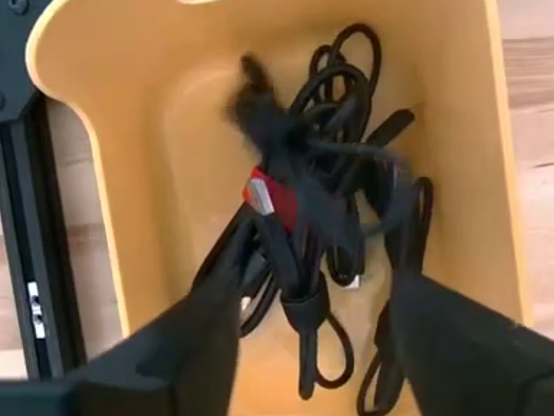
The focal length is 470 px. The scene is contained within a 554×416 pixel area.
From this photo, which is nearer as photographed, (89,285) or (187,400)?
(187,400)

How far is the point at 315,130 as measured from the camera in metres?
0.181

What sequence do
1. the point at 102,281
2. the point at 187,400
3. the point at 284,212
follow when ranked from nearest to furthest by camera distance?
the point at 187,400
the point at 284,212
the point at 102,281

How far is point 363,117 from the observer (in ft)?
0.655

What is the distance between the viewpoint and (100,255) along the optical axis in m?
0.236

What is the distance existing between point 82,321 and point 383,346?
15.1cm

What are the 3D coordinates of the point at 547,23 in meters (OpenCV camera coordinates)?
(0.115, -0.078, 0.196)

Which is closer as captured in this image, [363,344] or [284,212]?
[284,212]

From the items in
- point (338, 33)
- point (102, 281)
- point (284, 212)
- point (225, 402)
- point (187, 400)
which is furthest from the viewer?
point (102, 281)

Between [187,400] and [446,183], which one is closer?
[187,400]

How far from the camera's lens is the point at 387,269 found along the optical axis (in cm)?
21.2

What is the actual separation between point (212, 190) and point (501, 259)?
128 millimetres

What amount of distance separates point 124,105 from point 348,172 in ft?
0.318

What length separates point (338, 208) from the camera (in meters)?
0.167

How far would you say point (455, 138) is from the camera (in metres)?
0.167

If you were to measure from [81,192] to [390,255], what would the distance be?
154mm

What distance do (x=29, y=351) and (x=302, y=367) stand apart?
0.136 m

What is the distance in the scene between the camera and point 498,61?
12.6 cm

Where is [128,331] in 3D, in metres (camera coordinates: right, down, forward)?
(-0.057, 0.048, 0.180)

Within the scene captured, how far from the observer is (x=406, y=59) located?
19.8 centimetres

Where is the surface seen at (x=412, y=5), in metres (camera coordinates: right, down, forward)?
(0.048, -0.072, 0.166)

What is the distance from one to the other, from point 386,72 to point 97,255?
166 millimetres

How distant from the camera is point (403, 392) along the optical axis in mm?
216
